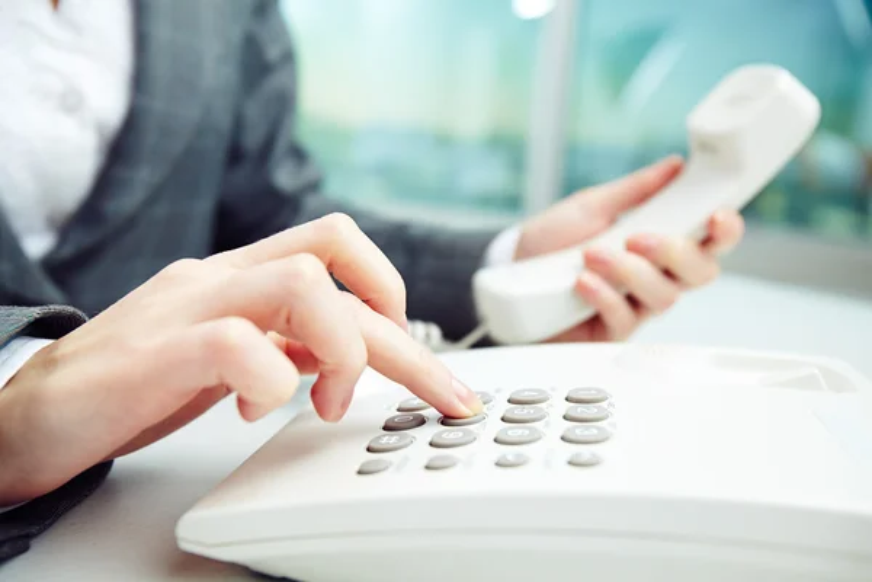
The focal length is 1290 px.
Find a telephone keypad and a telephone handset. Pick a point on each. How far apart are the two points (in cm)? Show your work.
Telephone keypad: pixel (500, 429), depth ≈ 39.8 cm
Telephone handset: pixel (683, 207), depth ≈ 62.7 cm
Offset across the image ≈ 13.1 cm
Depth offset = 62.7 − 39.8 = 22.9 cm
Straight-line distance = √(offset across the image² + depth offset²) = √(13.1² + 22.9²) = 26.4 cm
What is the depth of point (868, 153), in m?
0.867
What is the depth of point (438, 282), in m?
0.715
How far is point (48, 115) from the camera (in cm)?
64.3
